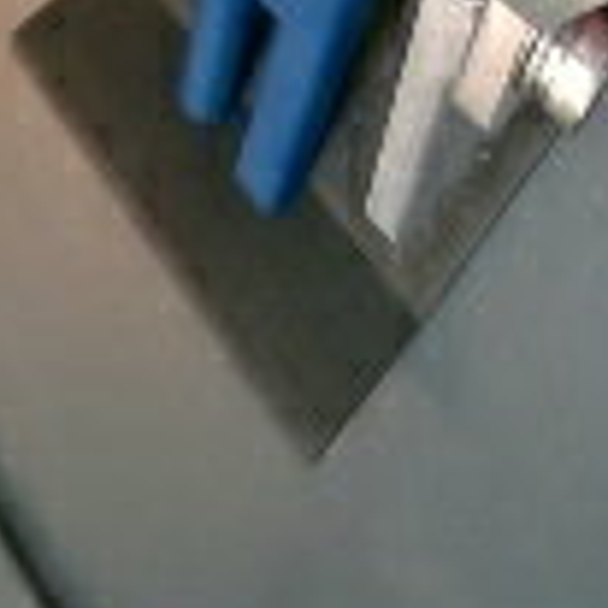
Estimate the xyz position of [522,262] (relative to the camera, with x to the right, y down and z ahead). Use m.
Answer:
(0.053, -0.009, 0.241)

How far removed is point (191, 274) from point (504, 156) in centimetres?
7.9

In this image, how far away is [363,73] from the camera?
24.0 centimetres

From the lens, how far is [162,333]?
0.941 ft

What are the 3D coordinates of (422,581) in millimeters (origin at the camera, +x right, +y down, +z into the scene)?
(30, 55, 267)

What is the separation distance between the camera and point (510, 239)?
241 millimetres

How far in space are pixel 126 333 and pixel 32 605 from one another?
79 mm

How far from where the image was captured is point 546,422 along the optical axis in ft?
0.808

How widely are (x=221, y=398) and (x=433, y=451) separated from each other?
0.063 meters

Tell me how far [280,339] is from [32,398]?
116mm

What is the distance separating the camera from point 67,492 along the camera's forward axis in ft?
1.024

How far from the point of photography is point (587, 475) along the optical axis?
0.245 meters

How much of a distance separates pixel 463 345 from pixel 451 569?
4.6cm

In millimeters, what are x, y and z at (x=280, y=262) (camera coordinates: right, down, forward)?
(-7, -8, 243)

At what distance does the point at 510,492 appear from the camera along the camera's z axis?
253mm

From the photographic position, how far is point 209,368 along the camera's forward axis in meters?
0.282

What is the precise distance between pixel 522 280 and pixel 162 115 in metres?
0.098

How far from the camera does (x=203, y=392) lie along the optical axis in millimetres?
284
